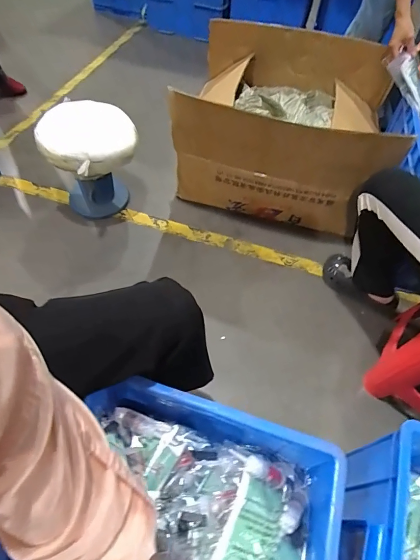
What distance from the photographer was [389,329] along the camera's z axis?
3.399 ft

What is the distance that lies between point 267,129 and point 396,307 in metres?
0.658

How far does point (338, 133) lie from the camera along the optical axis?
3.003 ft

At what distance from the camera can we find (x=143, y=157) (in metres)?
1.297

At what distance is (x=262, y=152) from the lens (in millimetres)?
1041

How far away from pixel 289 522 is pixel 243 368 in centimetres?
45.4

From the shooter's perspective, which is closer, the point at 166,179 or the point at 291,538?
the point at 291,538

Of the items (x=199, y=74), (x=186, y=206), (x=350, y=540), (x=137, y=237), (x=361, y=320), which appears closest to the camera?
(x=350, y=540)

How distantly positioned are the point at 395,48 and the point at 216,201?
705 millimetres

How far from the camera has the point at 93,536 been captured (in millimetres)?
290

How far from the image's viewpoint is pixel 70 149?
1.022m

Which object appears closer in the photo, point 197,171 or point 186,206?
point 197,171

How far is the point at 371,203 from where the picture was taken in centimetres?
80.4

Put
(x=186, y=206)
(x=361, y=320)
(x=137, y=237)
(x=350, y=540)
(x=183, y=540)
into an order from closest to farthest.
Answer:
(x=183, y=540) → (x=350, y=540) → (x=361, y=320) → (x=137, y=237) → (x=186, y=206)

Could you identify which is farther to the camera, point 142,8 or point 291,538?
point 142,8

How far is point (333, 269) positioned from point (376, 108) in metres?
0.726

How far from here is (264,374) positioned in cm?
95.6

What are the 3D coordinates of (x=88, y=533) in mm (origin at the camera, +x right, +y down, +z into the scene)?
(-100, 209, 290)

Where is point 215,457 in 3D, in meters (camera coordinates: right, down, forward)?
(0.009, 0.289, 0.572)

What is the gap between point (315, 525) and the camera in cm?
53.9

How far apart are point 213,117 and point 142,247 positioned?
18.33 inches

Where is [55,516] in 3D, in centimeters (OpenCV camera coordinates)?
(-11.7, 17.9, 26.6)

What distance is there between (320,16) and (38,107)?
182.3cm
